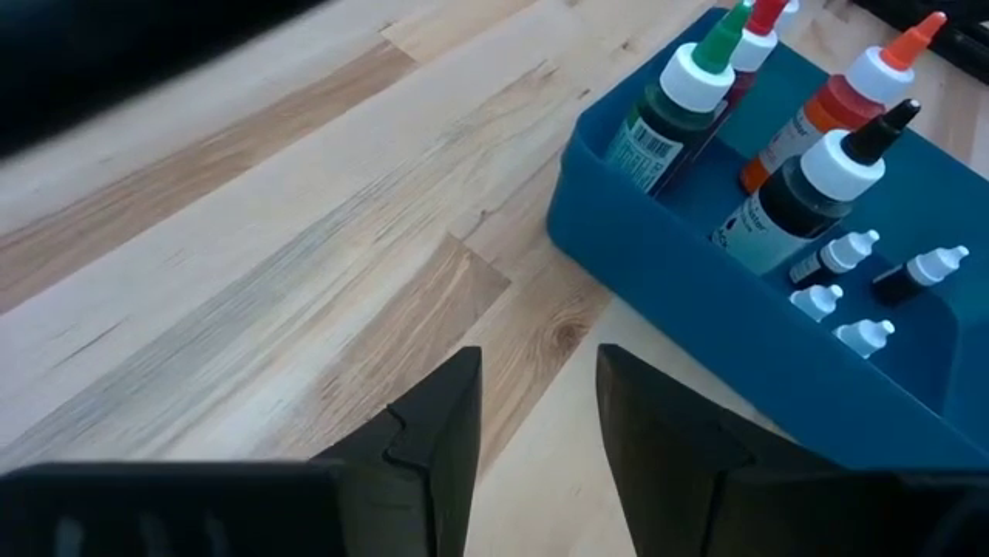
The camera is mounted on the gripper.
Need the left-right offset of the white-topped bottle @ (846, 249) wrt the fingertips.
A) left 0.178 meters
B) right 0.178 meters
B
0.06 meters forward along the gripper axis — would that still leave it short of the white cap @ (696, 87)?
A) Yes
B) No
A
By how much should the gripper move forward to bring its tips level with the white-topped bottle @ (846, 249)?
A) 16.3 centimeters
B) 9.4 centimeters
A
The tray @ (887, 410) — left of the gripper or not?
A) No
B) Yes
A
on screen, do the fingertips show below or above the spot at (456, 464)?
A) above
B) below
A
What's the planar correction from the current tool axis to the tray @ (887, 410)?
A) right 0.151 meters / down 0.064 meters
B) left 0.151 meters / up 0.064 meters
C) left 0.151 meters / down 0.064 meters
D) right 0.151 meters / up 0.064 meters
A
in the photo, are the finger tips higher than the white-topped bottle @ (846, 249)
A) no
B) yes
A
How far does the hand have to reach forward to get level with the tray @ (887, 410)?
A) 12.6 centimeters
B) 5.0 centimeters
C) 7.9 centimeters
C
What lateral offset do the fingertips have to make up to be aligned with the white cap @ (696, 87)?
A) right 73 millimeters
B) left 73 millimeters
A
